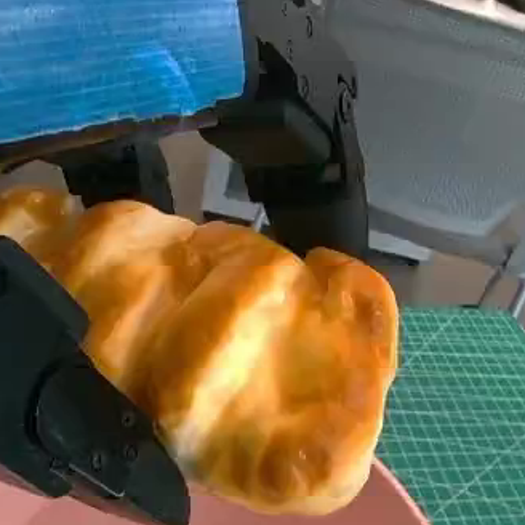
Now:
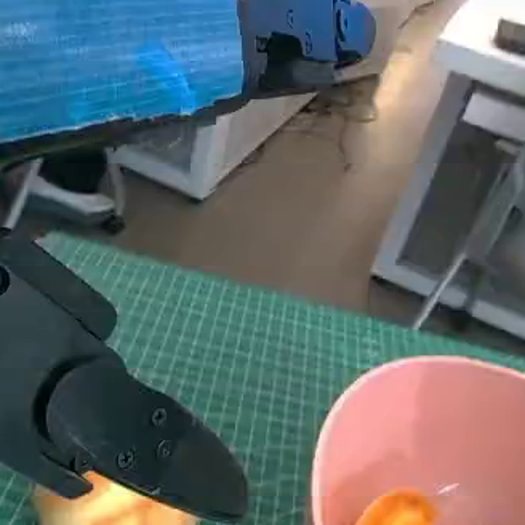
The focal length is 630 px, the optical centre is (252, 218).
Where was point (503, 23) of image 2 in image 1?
out of view
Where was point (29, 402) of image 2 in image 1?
on the gripper
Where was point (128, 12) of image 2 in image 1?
on the gripper
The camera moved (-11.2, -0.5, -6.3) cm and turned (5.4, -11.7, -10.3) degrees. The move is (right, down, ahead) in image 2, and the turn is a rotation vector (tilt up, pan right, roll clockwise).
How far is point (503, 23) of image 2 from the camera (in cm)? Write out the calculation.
Match in image 1: out of view, so can't triangulate
Depth ≈ 105.3 cm
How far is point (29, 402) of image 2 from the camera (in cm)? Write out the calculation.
Match in image 1: it moves with the camera, so can't triangulate
Depth ≈ 8.3 cm
